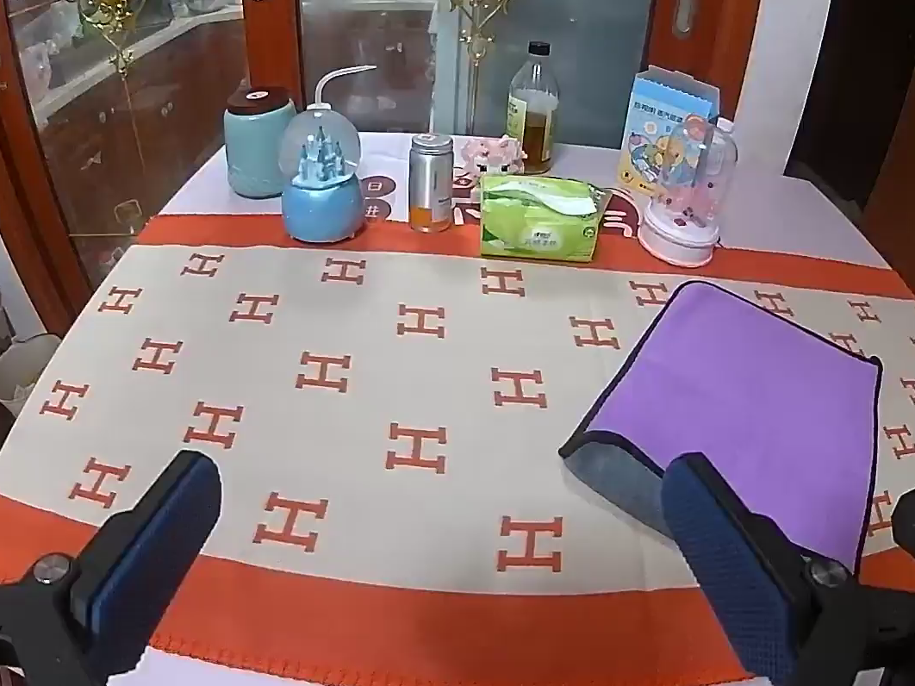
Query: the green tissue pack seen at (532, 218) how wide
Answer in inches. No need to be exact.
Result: 5 in
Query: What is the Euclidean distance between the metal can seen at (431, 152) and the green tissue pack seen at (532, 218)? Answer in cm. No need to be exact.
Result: 14 cm
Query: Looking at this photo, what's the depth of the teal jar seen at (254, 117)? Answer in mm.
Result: 630 mm
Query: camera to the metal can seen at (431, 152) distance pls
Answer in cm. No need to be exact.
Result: 59 cm
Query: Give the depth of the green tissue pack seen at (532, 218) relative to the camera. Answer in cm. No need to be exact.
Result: 58 cm
